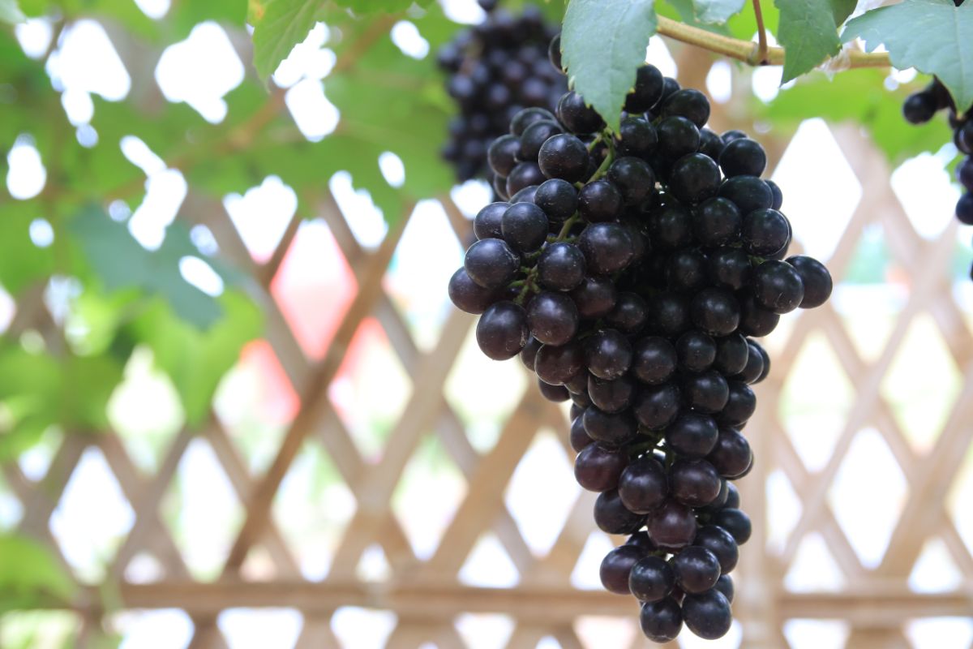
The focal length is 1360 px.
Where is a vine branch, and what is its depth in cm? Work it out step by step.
Pixel: (751, 47)
Endpoints: (657, 31), (889, 66)
Size in the image = sqrt((889 - 657)**2 + (66 - 31)**2) = 235 px
True size ~ 8.0 cm
Distance from the camera = focal length * true size / size in the image = 1360 * 8.0 / 235 = 46.3 cm
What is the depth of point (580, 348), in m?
0.442
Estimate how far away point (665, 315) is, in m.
0.449
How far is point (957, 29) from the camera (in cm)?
42.7
